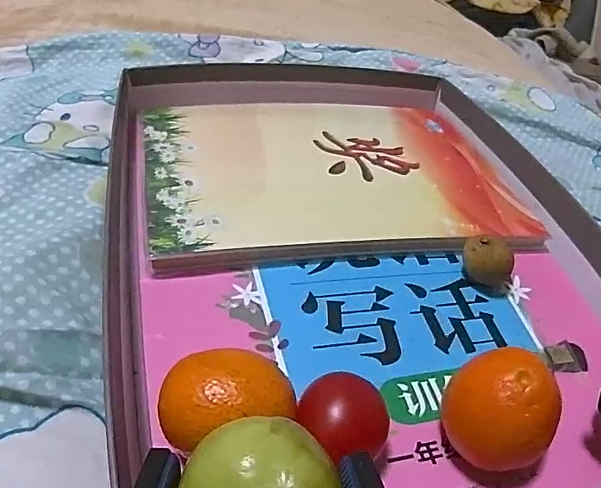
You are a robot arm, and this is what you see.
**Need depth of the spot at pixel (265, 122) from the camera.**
roughly 0.295 m

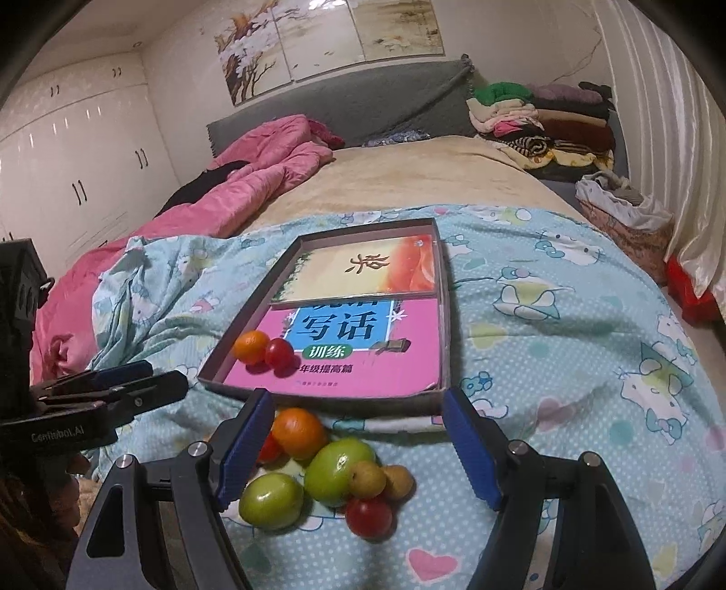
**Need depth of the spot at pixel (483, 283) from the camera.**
roughly 0.282 m

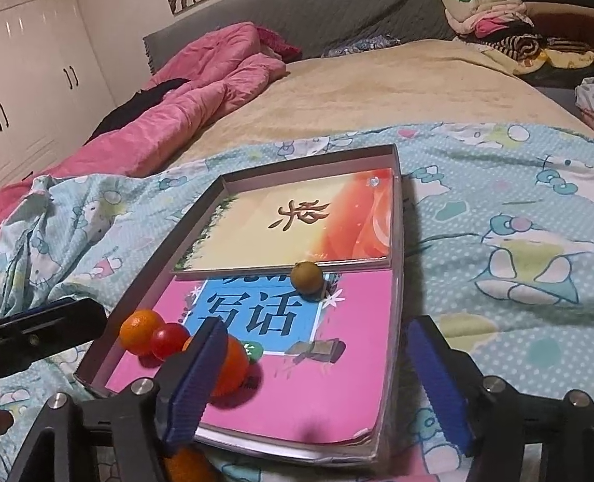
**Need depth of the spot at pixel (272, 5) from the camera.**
roughly 1.608 m

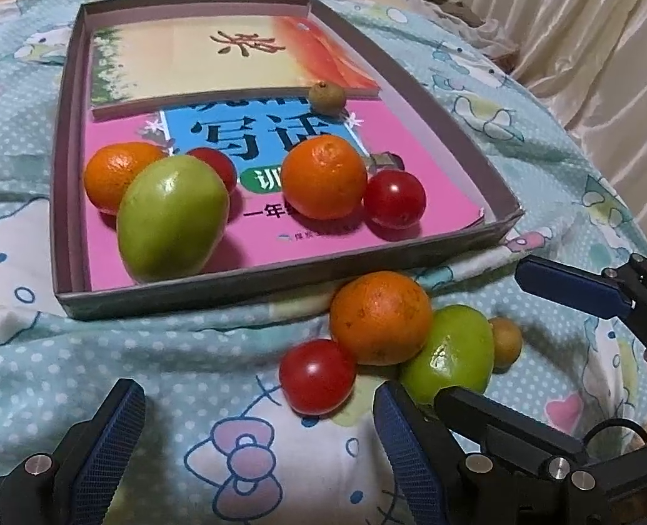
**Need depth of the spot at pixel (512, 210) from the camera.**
roughly 0.201 m

